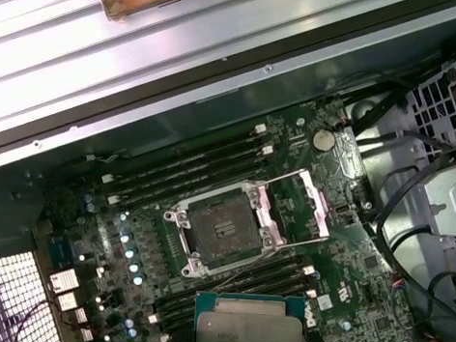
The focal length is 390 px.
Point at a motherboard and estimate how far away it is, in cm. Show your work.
Position in the image: (256, 206)
Endpoints: (65, 316), (371, 241)
Apparent size = sqrt((371 - 65)^2 + (316 - 241)^2) = 315 px
Actual size: about 29.1 cm
Depth = focal length * actual size / apparent size = 390 * 29.1 / 315 = 36.0 cm
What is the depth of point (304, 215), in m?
0.361
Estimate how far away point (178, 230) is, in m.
0.359
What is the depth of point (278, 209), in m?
0.361
